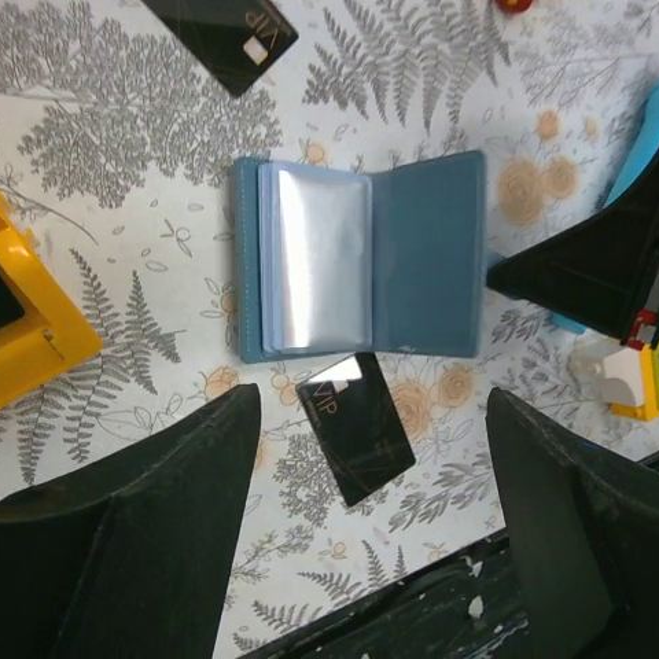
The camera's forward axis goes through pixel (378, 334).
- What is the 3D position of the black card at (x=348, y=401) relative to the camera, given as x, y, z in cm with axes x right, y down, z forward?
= [-1.8, 4.0, 32.0]
